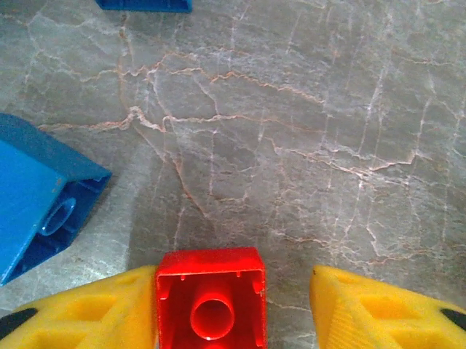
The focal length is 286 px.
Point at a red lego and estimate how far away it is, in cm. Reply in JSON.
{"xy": [211, 291], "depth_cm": 7.8}
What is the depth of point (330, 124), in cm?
10.6
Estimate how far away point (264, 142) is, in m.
0.104
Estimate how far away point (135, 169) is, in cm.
10.1
